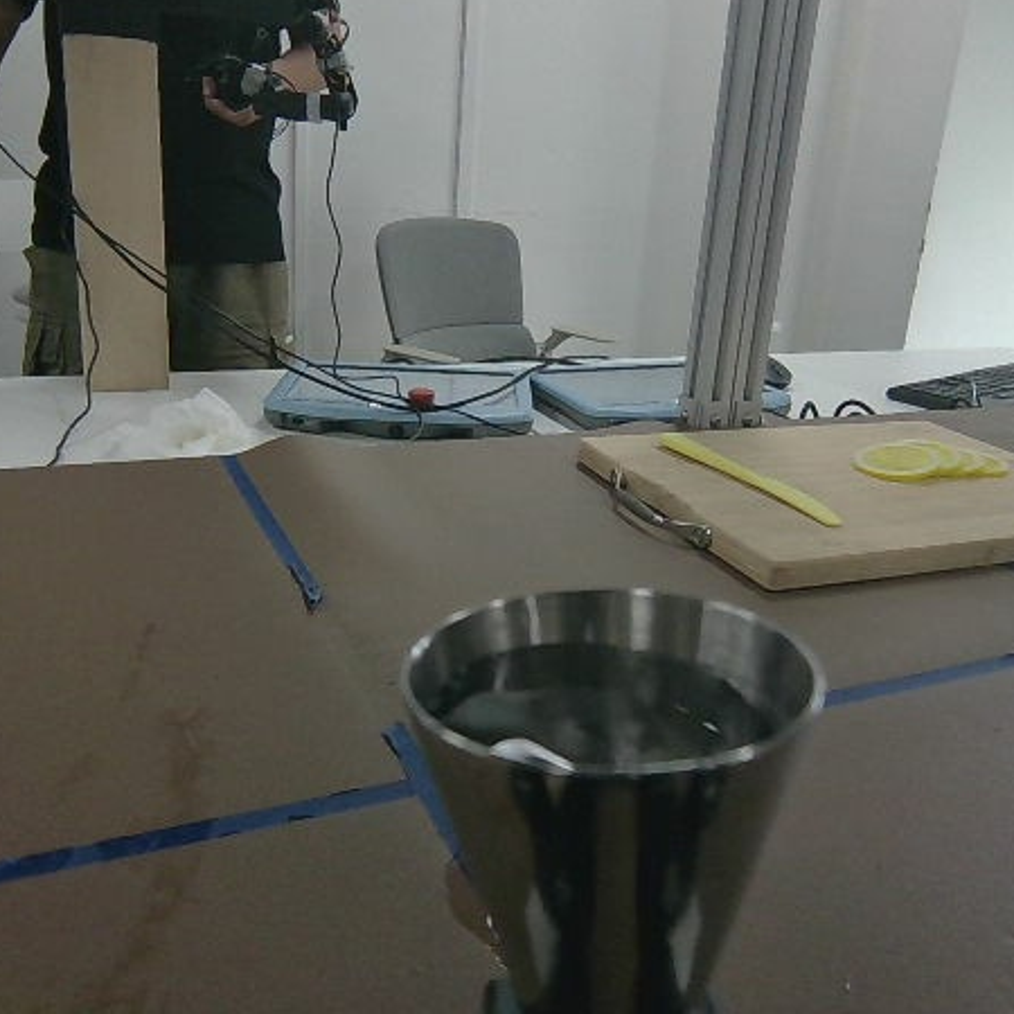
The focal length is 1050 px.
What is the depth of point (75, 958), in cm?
28.9
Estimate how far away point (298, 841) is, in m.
0.343
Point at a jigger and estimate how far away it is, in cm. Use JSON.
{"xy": [614, 787], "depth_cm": 16.0}
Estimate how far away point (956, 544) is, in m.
0.603
